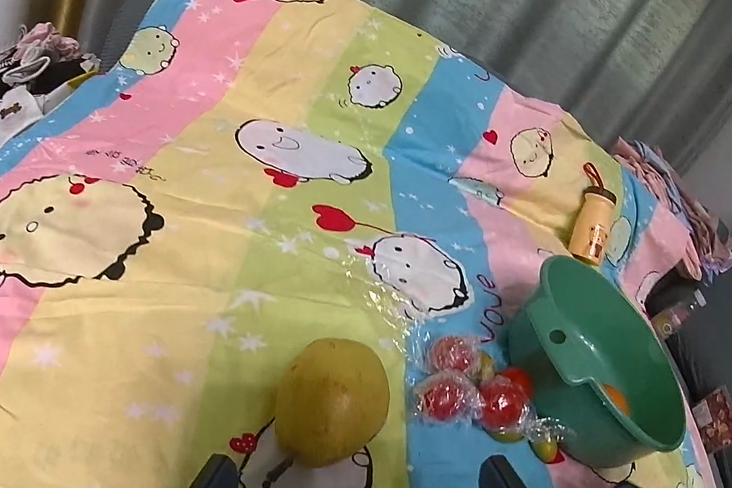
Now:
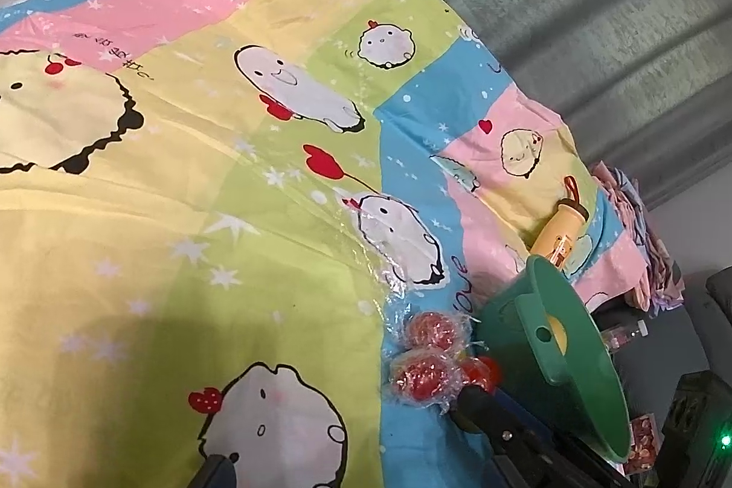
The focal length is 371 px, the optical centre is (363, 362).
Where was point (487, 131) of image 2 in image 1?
[494, 141]
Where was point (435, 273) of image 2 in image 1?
[458, 296]
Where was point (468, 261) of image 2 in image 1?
[496, 276]
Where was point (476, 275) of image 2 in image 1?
[506, 288]
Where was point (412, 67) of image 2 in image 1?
[405, 99]
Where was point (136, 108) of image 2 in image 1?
[155, 211]
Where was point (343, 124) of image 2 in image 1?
[350, 174]
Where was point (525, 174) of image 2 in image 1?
[544, 173]
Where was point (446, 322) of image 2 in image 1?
[460, 344]
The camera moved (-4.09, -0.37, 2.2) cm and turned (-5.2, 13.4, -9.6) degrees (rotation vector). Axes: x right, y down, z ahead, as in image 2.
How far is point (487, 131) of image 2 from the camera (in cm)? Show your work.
Same point in image 1: (494, 141)
Lens distortion: too large to triangulate
Estimated depth ≈ 46.4 cm
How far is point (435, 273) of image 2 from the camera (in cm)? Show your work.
Same point in image 1: (458, 296)
Lens distortion: small
Corrected for the turn = (458, 296) rotated by (5.2, -13.4, 9.6) degrees = (383, 273)
Disparity in x = 383 - 435 = -52 px
Pixels from centre = 383 - 363 = 20 px
Depth = (focal length × move right - pixels from centre × move ahead) / disparity = (371 × (-4.09) - 20 × 2.2) / (-52) = (-1517.39 - 44) / (-52) = -1561.39 / (-52) = 30.0 cm
